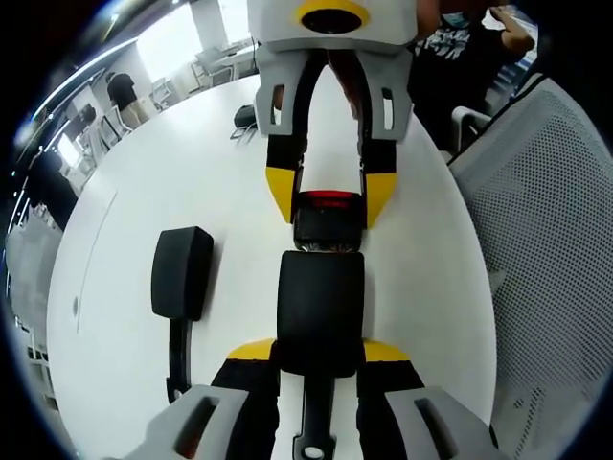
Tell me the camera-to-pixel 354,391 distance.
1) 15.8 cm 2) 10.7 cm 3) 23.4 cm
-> 2) 10.7 cm
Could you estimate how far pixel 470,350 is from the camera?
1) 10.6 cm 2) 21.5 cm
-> 1) 10.6 cm
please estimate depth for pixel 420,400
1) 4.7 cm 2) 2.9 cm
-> 1) 4.7 cm
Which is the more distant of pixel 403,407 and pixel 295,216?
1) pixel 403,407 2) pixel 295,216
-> 2) pixel 295,216
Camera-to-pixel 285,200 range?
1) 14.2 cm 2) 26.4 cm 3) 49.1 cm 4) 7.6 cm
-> 1) 14.2 cm
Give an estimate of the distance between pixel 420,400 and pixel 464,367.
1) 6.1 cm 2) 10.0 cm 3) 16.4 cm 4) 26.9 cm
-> 2) 10.0 cm
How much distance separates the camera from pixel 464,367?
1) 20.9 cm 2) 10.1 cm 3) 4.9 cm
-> 2) 10.1 cm
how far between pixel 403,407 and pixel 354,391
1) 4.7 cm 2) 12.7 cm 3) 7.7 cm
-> 3) 7.7 cm
